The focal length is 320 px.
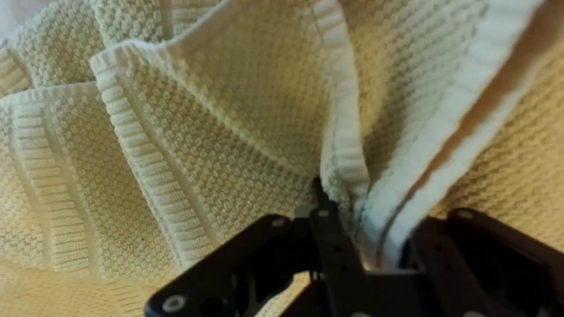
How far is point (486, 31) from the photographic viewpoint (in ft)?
0.353

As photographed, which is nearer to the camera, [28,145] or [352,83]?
[352,83]

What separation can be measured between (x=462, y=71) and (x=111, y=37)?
149 mm

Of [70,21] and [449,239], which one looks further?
[70,21]

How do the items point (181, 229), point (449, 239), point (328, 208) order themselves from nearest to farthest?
point (449, 239) < point (328, 208) < point (181, 229)

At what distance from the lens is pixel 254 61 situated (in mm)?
141

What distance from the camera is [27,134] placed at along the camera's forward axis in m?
0.182

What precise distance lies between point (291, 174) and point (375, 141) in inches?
1.67

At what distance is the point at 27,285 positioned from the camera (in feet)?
0.714

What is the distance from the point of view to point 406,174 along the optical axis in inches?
4.91

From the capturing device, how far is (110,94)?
148 mm

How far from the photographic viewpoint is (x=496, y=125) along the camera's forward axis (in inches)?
4.70

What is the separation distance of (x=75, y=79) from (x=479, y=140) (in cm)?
19.6

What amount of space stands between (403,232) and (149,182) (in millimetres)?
118

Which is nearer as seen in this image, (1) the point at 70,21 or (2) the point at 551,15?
(2) the point at 551,15

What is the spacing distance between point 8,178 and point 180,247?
0.116 m

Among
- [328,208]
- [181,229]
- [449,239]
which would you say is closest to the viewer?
[449,239]

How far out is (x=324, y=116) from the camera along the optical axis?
0.144 meters

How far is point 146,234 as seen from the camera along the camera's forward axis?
0.654 ft

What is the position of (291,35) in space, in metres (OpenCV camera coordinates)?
(0.003, -0.053, 0.136)

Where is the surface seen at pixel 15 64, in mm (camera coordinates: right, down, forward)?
(-149, -53, 180)

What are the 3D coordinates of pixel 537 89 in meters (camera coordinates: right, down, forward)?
(0.092, -0.025, 0.117)

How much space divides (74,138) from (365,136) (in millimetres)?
159
